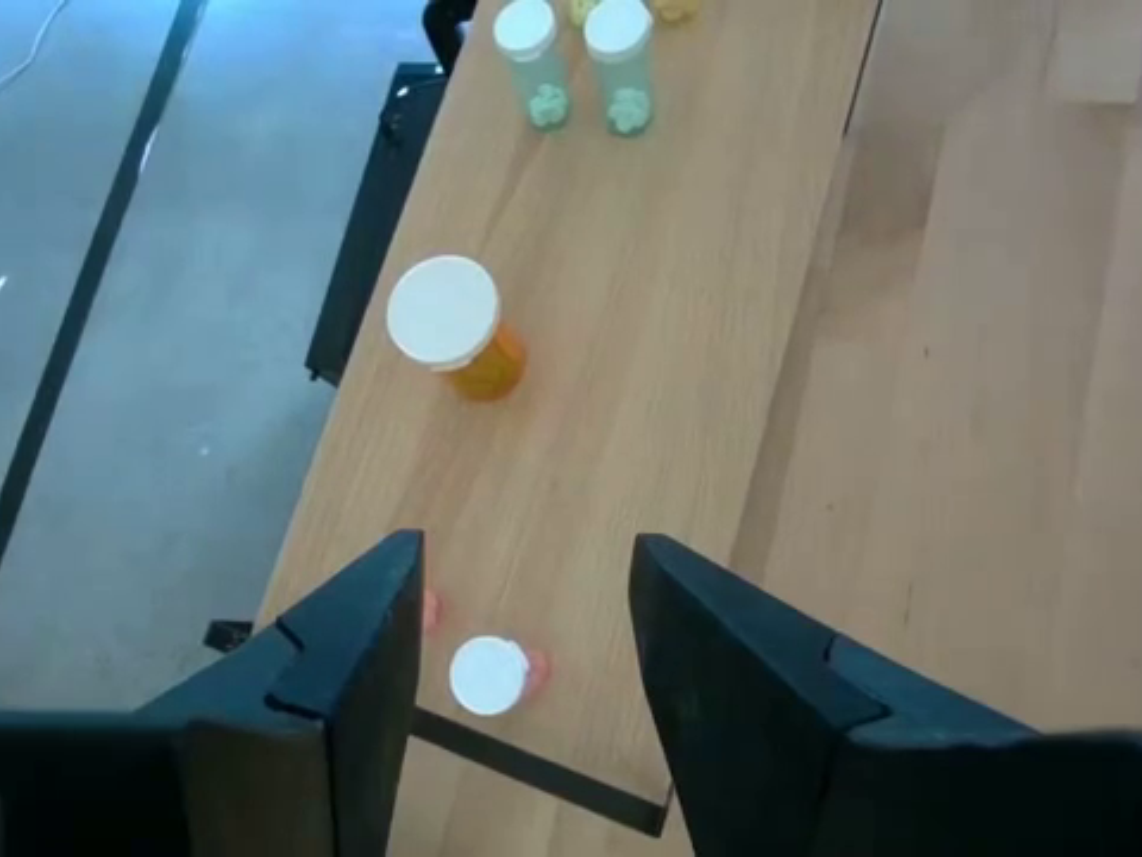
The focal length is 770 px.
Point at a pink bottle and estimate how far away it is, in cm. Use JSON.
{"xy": [491, 674], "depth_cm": 27.3}
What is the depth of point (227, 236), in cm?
157.5
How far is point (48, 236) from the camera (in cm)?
171.8
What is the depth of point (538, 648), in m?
0.320
